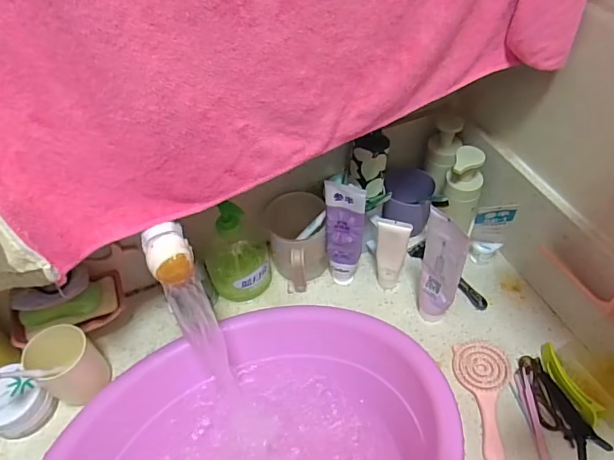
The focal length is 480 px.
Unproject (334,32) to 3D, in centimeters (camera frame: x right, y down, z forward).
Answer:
(2.3, -16.2, 39.4)

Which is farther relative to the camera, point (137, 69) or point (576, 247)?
point (576, 247)

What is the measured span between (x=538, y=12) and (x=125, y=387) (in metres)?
0.60

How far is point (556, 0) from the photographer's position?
17.34 inches

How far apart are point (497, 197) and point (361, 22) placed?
1.262 feet

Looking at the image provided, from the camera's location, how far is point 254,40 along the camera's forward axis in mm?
373

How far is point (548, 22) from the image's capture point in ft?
1.50

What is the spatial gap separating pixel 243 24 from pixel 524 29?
29.5 centimetres

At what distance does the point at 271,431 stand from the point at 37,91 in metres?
0.45

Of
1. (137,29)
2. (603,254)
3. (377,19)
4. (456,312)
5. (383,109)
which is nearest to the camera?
(137,29)

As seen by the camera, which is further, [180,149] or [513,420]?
[513,420]

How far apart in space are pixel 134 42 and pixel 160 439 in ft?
1.55

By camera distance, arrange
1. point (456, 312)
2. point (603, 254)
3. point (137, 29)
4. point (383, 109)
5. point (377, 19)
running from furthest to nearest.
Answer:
point (456, 312) → point (603, 254) → point (383, 109) → point (377, 19) → point (137, 29)

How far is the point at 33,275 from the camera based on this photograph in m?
0.42

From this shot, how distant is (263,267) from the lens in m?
0.67

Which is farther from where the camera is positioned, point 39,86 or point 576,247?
point 576,247

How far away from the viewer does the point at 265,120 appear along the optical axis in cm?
43.0

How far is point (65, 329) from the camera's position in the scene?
1.887 ft

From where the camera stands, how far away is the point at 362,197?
0.58 meters

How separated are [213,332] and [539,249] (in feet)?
1.44

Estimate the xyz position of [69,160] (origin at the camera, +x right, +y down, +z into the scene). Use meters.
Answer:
(-0.191, -0.057, 0.406)

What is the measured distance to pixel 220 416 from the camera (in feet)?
2.05

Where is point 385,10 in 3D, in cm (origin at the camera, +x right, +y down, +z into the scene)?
(6.7, -18.5, 40.1)
